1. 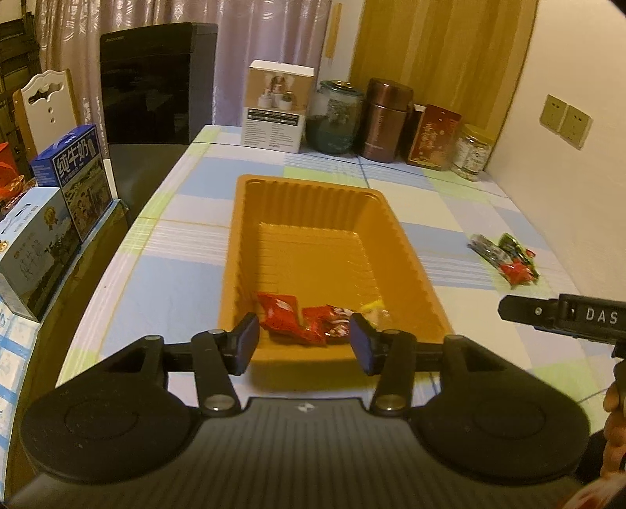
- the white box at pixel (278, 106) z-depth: 555 mm.
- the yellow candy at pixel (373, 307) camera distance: 321 mm.
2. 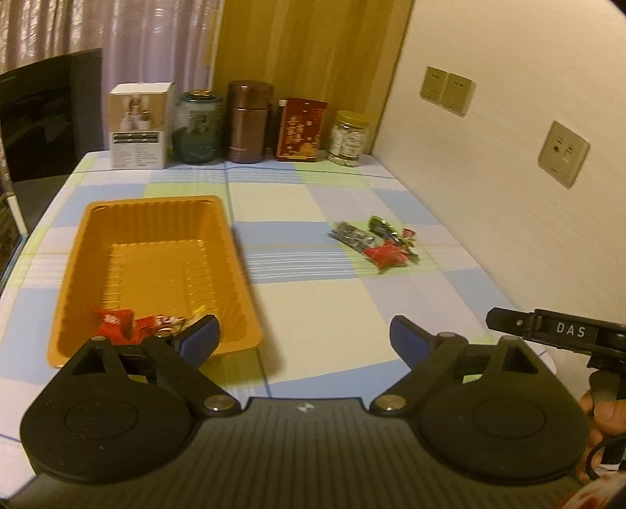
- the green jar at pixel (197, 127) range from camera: 581 mm.
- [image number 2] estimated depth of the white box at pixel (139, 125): 508 mm.
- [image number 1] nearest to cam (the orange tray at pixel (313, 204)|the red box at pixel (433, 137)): The orange tray.
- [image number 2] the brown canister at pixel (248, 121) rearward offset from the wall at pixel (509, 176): 172 mm.
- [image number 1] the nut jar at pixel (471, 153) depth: 661 mm.
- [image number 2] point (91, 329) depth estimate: 259 mm.
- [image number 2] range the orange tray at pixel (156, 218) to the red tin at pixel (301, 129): 429 mm.
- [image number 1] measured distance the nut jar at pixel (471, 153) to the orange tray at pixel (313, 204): 531 mm.
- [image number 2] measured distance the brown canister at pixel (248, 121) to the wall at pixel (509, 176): 568 mm.
